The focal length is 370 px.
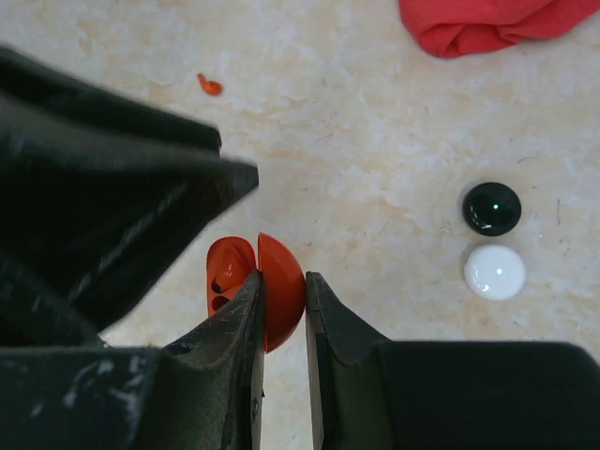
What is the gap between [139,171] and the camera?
0.314 feet

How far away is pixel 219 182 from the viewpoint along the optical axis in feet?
0.40

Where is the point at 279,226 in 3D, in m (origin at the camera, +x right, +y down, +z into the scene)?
(-0.019, -0.002, 0.357)

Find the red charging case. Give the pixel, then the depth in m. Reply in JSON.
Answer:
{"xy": [284, 296], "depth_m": 0.135}

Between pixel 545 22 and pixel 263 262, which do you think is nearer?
pixel 263 262

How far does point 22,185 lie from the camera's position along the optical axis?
7.8cm

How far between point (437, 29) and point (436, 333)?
280mm

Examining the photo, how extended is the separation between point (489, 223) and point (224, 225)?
0.801 feet

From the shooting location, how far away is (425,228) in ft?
1.12

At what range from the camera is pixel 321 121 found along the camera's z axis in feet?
1.21

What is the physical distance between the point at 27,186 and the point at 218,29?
381 mm

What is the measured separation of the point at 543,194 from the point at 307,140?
8.88 inches

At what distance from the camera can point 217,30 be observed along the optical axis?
397mm

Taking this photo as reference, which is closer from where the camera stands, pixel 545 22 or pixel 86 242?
pixel 86 242

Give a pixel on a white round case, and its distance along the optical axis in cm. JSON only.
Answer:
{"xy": [494, 272], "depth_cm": 31.2}

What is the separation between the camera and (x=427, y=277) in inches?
13.17

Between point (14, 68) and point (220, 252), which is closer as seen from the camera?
point (14, 68)

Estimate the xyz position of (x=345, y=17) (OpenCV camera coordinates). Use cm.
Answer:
(4.8, -22.1, 38.3)

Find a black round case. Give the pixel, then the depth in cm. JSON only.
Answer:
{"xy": [492, 209], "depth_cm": 31.8}

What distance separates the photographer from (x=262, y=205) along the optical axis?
36.2 cm
